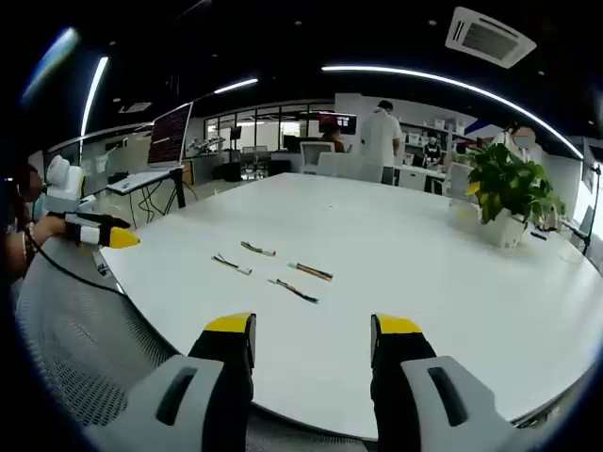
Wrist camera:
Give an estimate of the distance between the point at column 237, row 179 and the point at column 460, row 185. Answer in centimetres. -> 466.9 cm
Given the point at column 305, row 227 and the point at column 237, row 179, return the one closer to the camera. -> The point at column 305, row 227
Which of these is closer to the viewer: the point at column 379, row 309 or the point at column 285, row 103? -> The point at column 379, row 309
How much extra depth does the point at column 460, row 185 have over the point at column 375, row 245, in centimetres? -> 183.7 cm
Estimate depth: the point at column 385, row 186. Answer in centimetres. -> 107.4 cm
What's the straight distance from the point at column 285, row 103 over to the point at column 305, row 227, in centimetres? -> 620.3 cm
